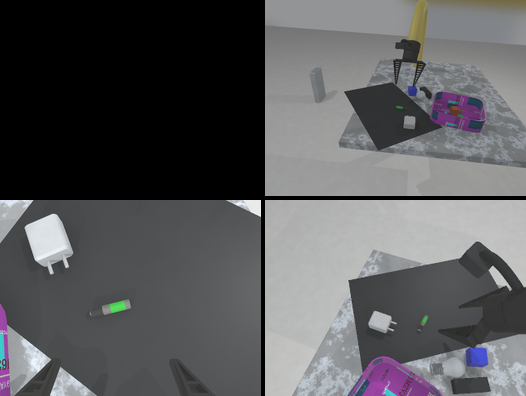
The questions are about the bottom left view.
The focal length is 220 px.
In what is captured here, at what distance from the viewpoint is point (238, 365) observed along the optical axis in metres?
0.22

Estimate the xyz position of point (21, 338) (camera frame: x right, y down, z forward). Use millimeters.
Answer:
(-125, 46, 241)

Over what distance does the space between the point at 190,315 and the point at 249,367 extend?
7.4cm

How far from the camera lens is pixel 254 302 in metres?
0.24

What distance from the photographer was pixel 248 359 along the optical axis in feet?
0.74

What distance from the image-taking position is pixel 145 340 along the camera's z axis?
0.765ft

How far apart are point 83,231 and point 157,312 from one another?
0.436ft

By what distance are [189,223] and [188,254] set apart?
0.124ft

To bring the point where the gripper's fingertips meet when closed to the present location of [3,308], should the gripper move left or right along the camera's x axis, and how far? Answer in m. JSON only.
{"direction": "left", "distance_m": 0.141}

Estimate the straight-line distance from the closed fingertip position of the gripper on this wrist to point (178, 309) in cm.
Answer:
11.4

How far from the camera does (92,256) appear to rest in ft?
0.84

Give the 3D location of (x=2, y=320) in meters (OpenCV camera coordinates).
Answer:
(-0.146, 0.026, 0.237)

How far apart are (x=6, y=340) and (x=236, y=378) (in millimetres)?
248

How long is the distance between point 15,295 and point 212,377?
0.24m

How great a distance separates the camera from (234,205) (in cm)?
25.9

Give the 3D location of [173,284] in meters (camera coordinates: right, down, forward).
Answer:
(0.047, -0.015, 0.244)

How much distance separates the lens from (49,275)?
254mm

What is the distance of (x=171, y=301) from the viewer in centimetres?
24.0

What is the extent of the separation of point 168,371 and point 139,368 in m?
0.03

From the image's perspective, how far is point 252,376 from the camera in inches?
8.73
